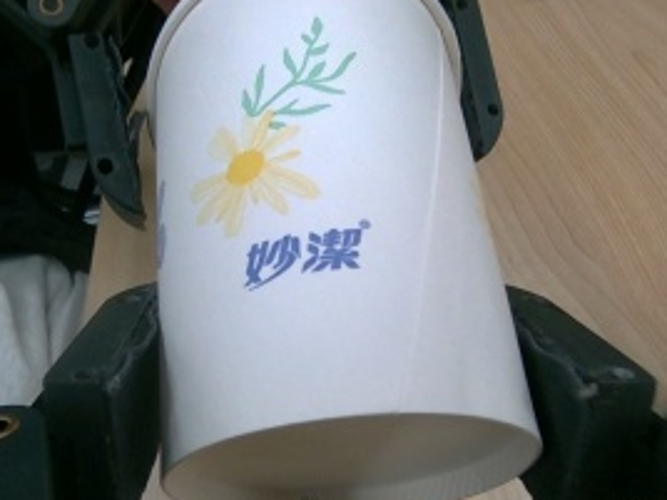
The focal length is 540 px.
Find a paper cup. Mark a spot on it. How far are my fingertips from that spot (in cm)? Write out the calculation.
Where the fingertips would meet: at (320, 324), depth ≈ 11.2 cm
Paper cup: at (349, 404), depth ≈ 5.7 cm
Ahead = object depth - fingertip depth = 5.7 - 11.2 = -5.5 cm
Right of the fingertips ≈ -0.1 cm
Down from the fingertips ≈ 0.5 cm
Straight-line distance = √(ahead² + right² + down²) = √((-5.5)² + (-0.1)² + 0.5²) = 5.5 cm
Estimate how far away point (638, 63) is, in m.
0.322
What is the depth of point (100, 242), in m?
0.318
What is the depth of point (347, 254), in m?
0.065
